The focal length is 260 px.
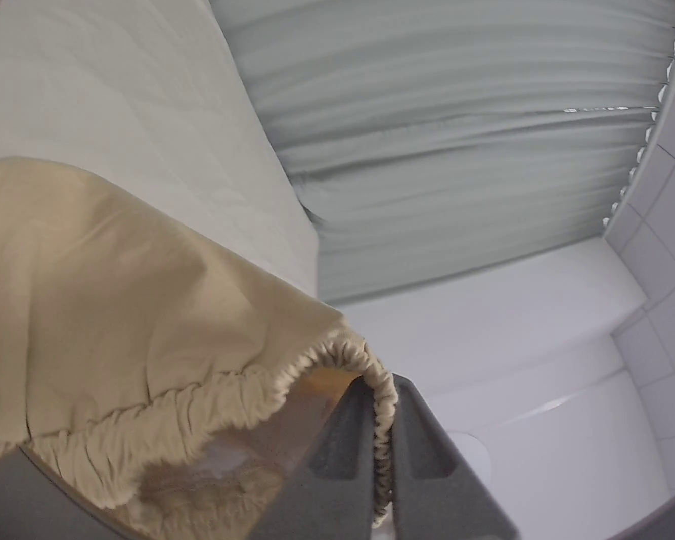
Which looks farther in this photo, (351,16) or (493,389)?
(493,389)

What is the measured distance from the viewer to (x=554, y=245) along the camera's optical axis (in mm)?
1823

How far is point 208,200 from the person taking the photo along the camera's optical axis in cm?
64.0

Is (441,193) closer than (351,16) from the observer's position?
No

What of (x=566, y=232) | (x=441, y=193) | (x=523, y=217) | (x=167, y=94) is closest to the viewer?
(x=167, y=94)

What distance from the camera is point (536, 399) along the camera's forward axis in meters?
1.762

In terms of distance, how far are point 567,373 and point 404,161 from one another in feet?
7.683

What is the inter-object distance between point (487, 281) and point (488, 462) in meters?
1.516

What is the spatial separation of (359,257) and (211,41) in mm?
1460

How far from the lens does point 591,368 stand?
1.678 m

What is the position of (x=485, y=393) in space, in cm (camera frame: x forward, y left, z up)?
(190.5, -121.2, -107.8)

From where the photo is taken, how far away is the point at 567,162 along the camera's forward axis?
45.85 inches

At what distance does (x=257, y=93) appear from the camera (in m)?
0.978

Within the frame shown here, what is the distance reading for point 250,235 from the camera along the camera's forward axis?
836mm

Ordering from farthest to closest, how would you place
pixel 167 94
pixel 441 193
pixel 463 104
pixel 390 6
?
1. pixel 441 193
2. pixel 463 104
3. pixel 390 6
4. pixel 167 94

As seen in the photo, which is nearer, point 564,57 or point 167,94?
point 167,94

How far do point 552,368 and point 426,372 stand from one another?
1194mm

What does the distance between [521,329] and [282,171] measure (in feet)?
6.800

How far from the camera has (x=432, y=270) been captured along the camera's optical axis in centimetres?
194.4

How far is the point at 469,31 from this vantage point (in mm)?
720

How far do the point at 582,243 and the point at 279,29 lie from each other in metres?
2.851

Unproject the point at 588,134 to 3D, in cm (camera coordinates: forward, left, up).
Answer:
(99.0, -147.6, 78.7)

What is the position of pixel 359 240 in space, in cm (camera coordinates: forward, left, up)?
(168.1, -13.9, 19.0)
